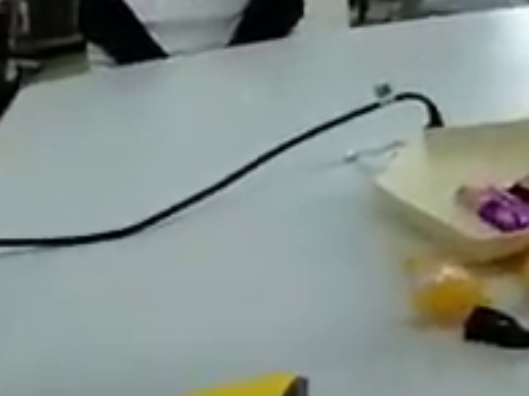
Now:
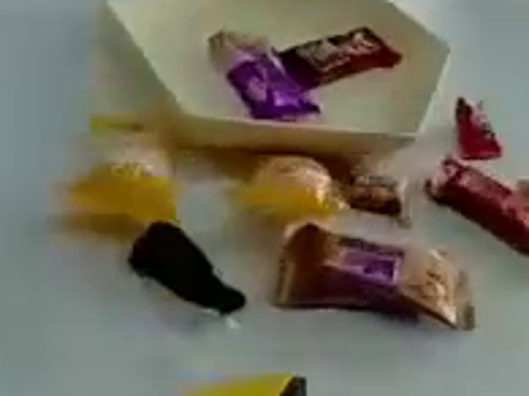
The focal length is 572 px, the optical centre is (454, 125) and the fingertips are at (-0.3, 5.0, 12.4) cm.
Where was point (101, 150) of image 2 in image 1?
[415, 278]
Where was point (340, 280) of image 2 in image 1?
out of view
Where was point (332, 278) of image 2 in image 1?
out of view
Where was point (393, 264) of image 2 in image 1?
out of view
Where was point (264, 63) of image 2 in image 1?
[502, 198]
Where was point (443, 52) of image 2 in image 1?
out of view
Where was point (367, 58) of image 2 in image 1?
out of view
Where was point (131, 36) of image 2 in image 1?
[409, 202]
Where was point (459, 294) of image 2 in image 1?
out of view
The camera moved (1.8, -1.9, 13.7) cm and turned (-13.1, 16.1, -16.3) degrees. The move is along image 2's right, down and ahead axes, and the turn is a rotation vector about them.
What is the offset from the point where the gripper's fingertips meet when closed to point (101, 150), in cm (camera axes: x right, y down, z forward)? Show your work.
In image 1: (415, 278)
Lens distortion: too large to triangulate
Depth ≈ 23.4 cm
Right of the camera ≈ -16.7 cm
Down from the camera ≈ 1.2 cm
Offset = (right, down, depth) - fingertips = (-16.7, 1.2, 23.4) - (-0.3, 5.0, 12.4) = (-16.4, -3.8, 11.0) cm
Would closing now pinch that exact spot? no
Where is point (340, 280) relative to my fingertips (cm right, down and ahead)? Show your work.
In image 1: out of view, so can't triangulate
Depth ≈ 21.8 cm
Right of the camera ≈ -4.5 cm
Down from the camera ≈ 6.2 cm
Offset = (right, down, depth) - fingertips = (-4.5, 6.2, 21.8) - (-0.3, 5.0, 12.4) = (-4.2, 1.2, 9.4) cm
Would closing now pinch that exact spot? no
